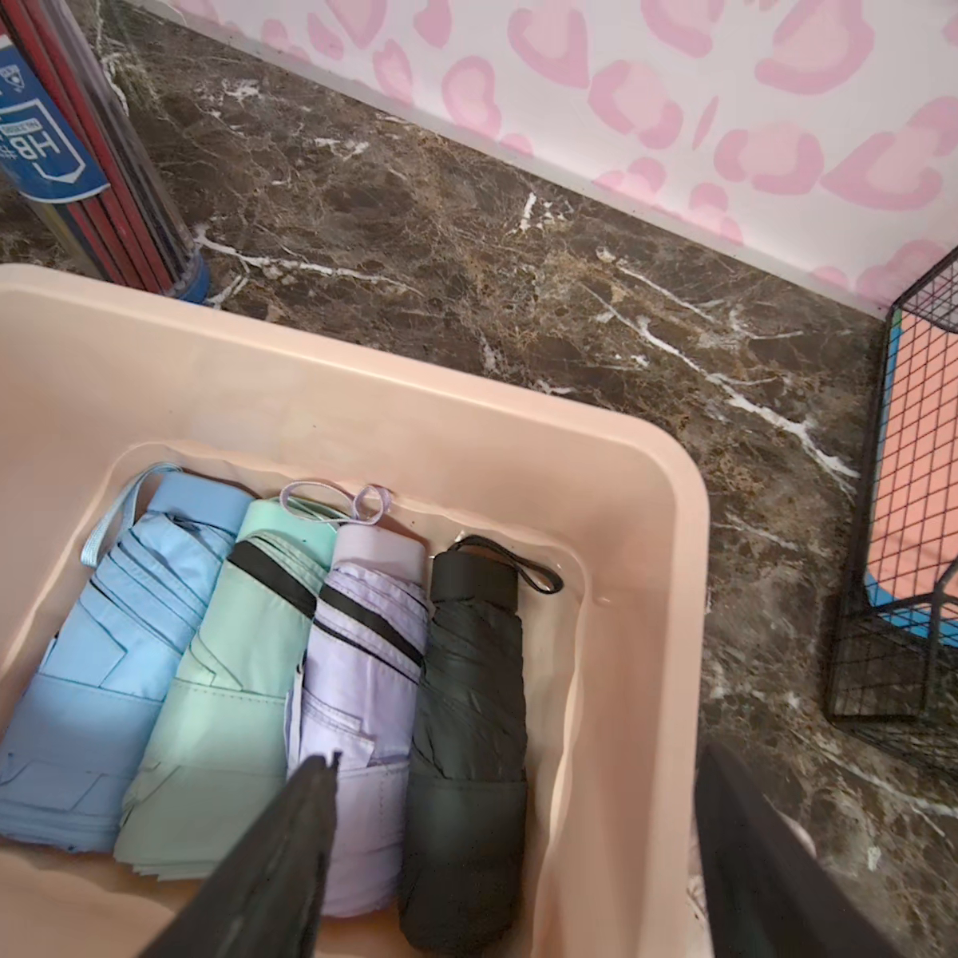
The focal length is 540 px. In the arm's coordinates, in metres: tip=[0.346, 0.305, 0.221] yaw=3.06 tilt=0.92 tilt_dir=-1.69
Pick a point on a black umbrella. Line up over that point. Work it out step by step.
Black umbrella: at (464, 840)
Going straight down, the gripper lands at: (478, 776)
Error right in the picture ~ -0.005 m
Error up in the picture ~ -0.022 m
Picture right, in the arm's axes = (cos(yaw), sin(yaw)) = (cos(3.06), sin(3.06)) = (-0.997, 0.082)
Picture up, in the arm's axes = (-sin(yaw), cos(yaw)) = (-0.082, -0.997)
Move = error right * picture right + error up * picture up = -0.005 * (-0.997, 0.082) + (-0.022) * (-0.082, -0.997) = (0.007, 0.022) m
Goal = tip + move = (0.346, 0.305) + (0.007, 0.022) = (0.353, 0.327) m
Length of the move = sqrt(0.007**2 + 0.022**2) = 0.023 m
Already lined up (within 0.02 m)? 0.023 >= 0.02, so no
